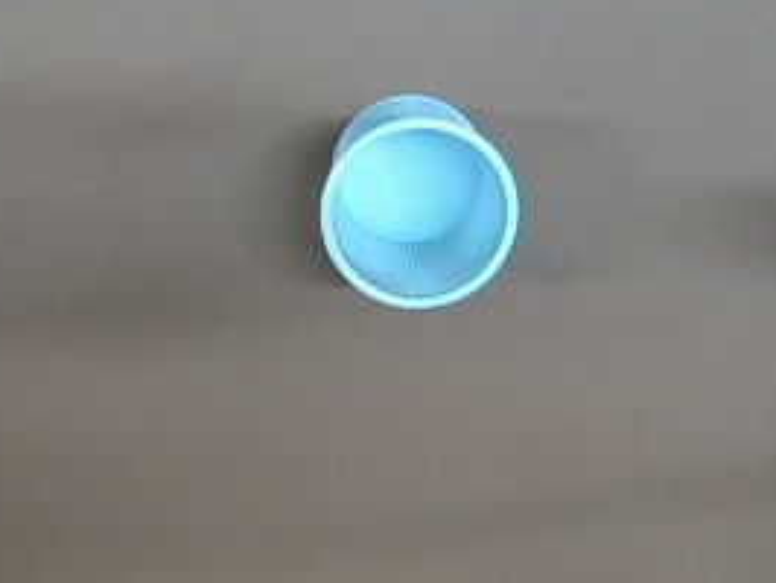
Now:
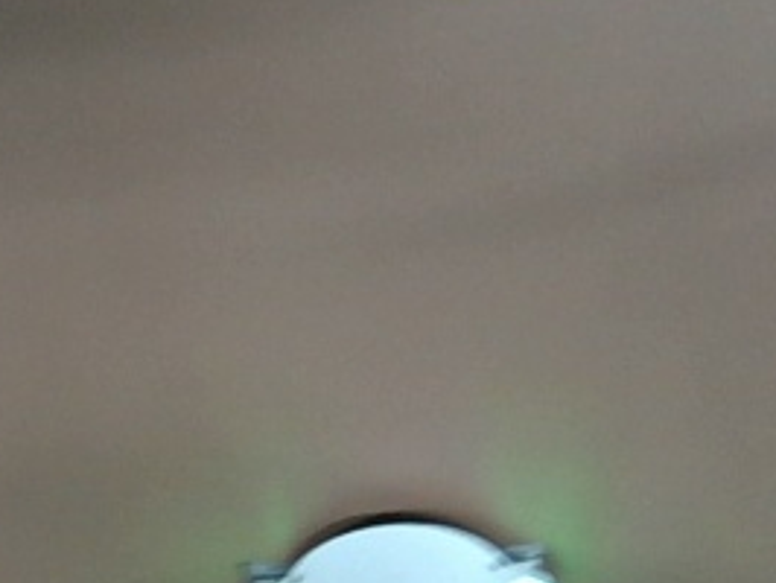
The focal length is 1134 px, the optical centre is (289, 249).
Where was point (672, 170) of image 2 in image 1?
[534, 509]
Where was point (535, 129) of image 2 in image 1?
[427, 459]
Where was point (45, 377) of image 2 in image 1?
out of view
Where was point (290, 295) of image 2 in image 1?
out of view
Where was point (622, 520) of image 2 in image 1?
out of view
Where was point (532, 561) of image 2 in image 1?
out of view
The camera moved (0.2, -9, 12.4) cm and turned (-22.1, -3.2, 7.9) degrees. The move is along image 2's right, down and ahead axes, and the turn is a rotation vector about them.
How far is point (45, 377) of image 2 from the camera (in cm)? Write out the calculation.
Match in image 1: out of view, so can't triangulate
Estimated depth: about 62.0 cm
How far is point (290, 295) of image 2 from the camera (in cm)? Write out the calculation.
Match in image 1: out of view, so can't triangulate
Estimated depth: about 58.3 cm
